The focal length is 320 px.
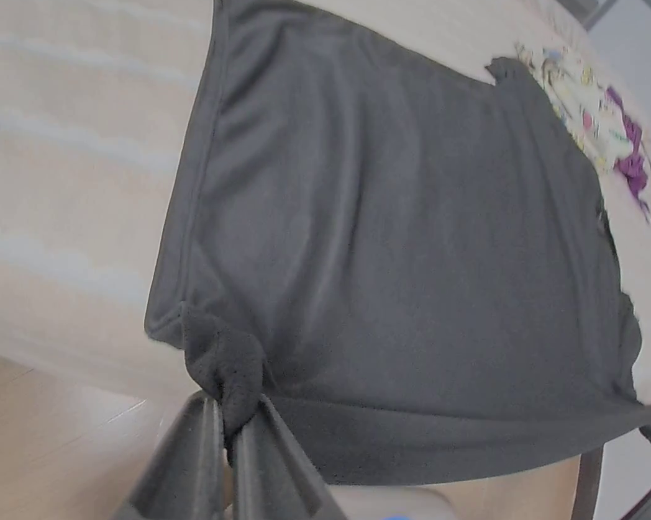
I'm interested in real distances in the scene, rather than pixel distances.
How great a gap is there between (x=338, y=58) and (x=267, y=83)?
93mm

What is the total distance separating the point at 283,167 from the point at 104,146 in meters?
0.115

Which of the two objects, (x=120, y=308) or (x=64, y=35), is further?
(x=64, y=35)

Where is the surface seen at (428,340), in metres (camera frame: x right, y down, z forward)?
(0.068, 0.052, 0.215)

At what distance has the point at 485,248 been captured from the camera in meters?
0.269

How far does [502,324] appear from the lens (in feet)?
0.835

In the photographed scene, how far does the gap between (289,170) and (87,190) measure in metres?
0.125

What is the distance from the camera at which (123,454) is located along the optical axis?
1.421 feet

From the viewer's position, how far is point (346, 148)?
23.3 centimetres

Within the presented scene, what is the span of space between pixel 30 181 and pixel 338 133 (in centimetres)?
21.3

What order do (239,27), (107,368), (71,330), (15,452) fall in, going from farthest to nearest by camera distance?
(15,452), (239,27), (107,368), (71,330)

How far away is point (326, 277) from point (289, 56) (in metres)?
0.197

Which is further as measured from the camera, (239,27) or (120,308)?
(239,27)

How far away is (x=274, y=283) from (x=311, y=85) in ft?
0.564

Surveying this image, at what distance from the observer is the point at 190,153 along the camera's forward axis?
17.9 cm

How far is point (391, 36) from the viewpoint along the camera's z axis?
35.7 cm

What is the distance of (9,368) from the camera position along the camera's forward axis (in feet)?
1.220

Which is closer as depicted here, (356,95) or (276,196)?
(276,196)

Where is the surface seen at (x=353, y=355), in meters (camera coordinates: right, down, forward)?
(0.018, 0.056, 0.193)

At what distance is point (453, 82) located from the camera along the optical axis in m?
0.364

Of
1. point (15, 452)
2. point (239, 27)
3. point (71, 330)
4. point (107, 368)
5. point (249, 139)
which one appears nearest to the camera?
point (71, 330)

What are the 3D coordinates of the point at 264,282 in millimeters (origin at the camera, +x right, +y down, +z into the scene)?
(-33, 12, 175)

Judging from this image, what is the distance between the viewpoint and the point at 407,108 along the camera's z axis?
29.3 cm
